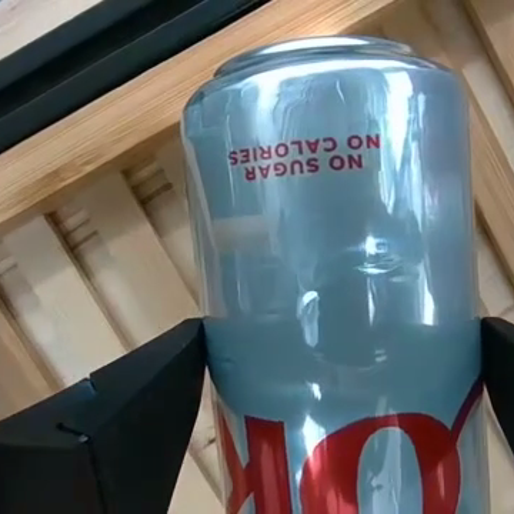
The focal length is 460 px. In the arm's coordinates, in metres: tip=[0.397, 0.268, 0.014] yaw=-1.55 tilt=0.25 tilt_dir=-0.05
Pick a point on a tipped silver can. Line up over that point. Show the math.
Tipped silver can: at (336, 271)
Where the gripper would land: (346, 341)
Offset right in the picture ≈ -0.005 m
Offset up in the picture ≈ 0.019 m
Picture right, in the arm's axes = (cos(yaw), sin(yaw)) = (cos(-1.55), sin(-1.55)) = (0.021, -1.000)
Picture up, in the arm's axes = (-sin(yaw), cos(yaw)) = (1.000, 0.021)
Move = offset right * picture right + offset up * picture up = -0.005 * (0.021, -1.000) + 0.019 * (1.000, 0.021) = (0.019, 0.005) m
Target = tip + move = (0.397, 0.268) + (0.019, 0.005) = (0.416, 0.273) m
Length of the move = sqrt(0.019^2 + 0.005^2) = 0.01965 m
Lined up already (within 0.02 m)? 0.01965 < 0.02, so yes
